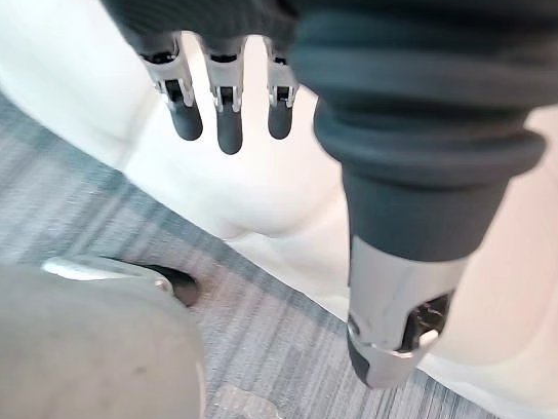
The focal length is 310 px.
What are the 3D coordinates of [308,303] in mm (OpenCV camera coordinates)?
(66, 215, 713)

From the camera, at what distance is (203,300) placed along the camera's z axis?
0.59 meters

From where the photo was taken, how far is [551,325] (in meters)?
0.44

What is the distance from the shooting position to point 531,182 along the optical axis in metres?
0.46

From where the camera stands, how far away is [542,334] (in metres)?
0.43

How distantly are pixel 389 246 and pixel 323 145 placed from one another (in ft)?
0.08

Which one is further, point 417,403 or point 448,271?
point 417,403

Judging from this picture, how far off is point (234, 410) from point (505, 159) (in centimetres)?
68.5

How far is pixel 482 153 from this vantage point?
0.167 ft

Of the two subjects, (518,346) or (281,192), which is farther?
(518,346)

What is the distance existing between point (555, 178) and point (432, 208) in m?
0.61

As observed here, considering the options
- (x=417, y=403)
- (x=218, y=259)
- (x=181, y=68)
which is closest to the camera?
(x=181, y=68)

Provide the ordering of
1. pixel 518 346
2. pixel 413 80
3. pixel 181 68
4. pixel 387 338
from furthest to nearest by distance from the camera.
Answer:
pixel 518 346 → pixel 181 68 → pixel 387 338 → pixel 413 80

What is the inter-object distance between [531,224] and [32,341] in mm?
551

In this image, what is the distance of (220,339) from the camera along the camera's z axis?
1.963 feet

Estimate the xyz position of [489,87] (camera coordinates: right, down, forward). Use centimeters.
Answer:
(3.0, -1.8, 4.6)

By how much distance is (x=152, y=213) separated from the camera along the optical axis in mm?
566

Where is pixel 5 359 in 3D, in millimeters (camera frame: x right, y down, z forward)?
(-115, 63, 127)

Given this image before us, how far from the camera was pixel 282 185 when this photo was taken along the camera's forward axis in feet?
0.89

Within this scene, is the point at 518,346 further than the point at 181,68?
Yes

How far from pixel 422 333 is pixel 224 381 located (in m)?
0.62

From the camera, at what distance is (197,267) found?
0.59m

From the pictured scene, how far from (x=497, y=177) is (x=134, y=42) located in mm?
91
